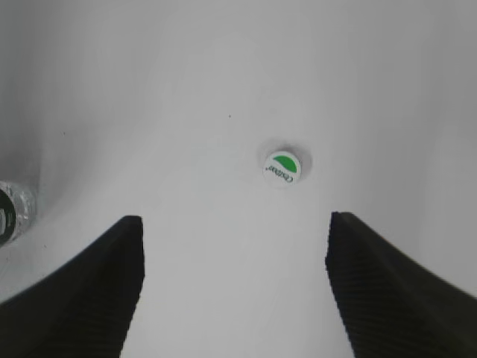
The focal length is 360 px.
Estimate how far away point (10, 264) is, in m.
0.34
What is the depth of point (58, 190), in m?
0.33
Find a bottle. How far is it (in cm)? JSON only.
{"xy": [17, 198], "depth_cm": 32.6}
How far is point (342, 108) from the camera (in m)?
0.29
